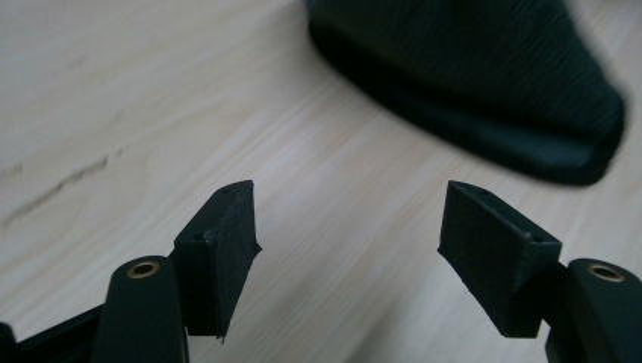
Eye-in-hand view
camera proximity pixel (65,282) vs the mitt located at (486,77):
pixel (65,282)
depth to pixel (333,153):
16.5 cm
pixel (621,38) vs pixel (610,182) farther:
pixel (621,38)
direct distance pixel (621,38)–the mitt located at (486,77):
15.3 cm
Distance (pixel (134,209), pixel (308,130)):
9.0 cm
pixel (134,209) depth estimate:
14.3 cm
